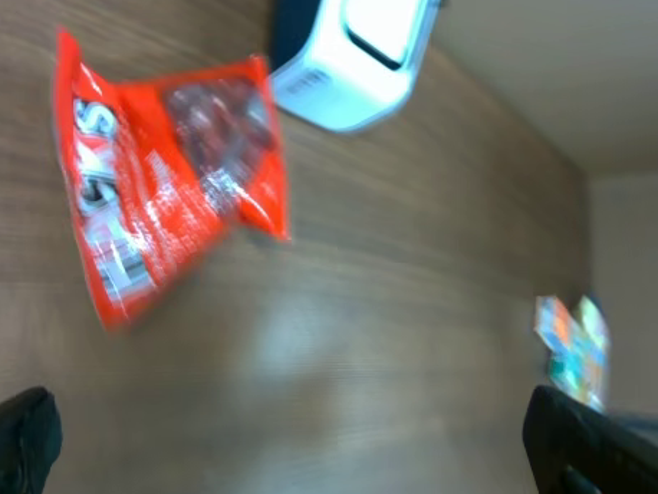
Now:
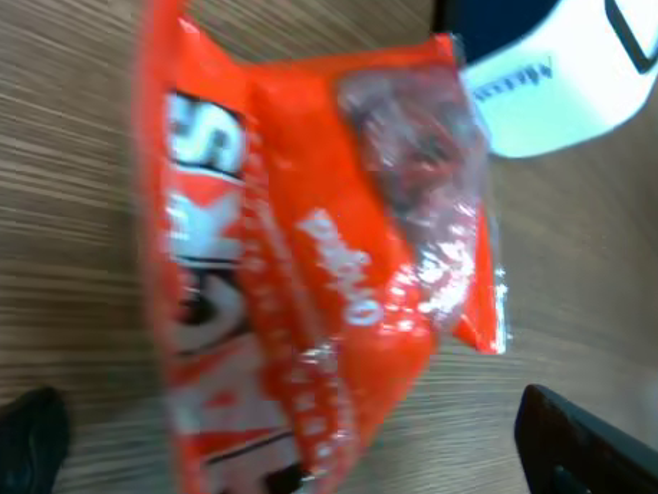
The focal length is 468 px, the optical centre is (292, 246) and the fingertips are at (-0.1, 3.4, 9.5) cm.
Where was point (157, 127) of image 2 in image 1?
[68, 115]
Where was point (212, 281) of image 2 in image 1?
[101, 184]
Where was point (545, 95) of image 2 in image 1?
[332, 89]
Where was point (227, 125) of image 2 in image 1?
[106, 113]
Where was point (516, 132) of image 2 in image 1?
[329, 113]
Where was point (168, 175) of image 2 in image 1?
[75, 135]
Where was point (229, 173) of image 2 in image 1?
[108, 136]
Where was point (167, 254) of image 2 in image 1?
[76, 169]
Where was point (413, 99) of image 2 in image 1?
[215, 98]
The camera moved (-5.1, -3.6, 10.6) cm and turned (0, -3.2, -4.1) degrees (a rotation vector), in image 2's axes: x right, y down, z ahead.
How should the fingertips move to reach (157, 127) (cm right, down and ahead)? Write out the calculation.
Same point in image 1: (68, 115)
Lens distortion: too large to triangulate
Depth by eye ≈ 8.5 cm
Right of the camera = (x - centre x) * depth / focal length = (157 - 292) * 8.5 / 468 = -2.5 cm
Down from the camera = (y - centre y) * depth / focal length = (127 - 246) * 8.5 / 468 = -2.2 cm
From the fingertips = (right, down, depth) - fingertips = (-2.5, -2.2, 8.5) - (-0.1, 3.4, 9.5) = (-2.4, -5.6, -1.0) cm
If I closed now, would that point be between the fingertips? no
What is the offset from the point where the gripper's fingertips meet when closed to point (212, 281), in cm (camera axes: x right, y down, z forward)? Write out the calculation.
Same point in image 1: (101, 184)
Lens distortion: small
Corrected for the turn = (101, 184) rotated by (0, 3.2, 4.1) degrees = (136, 173)
Parallax in y = 173 - 281 = -108 px
Pixels from centre = 173 - 246 = -73 px
Depth = (focal length * move down - pixels from centre * move ahead) / parallax = (468 * (-3.6) - (-73) * 10.6) / (-108) = (-1684.8 - (-773.8)) / (-108) = -911 / (-108) = 8.4 cm
Right of the camera = (x - centre x) * depth / focal length = (212 - 292) * 8.4 / 468 = -1.4 cm
Down from the camera = (y - centre y) * depth / focal length = (281 - 246) * 8.4 / 468 = 0.6 cm
From the fingertips = (right, down, depth) - fingertips = (-1.4, 0.6, 8.4) - (-0.1, 3.4, 9.5) = (-1.3, -2.8, -1.1) cm
If I closed now, would that point be between the fingertips? no
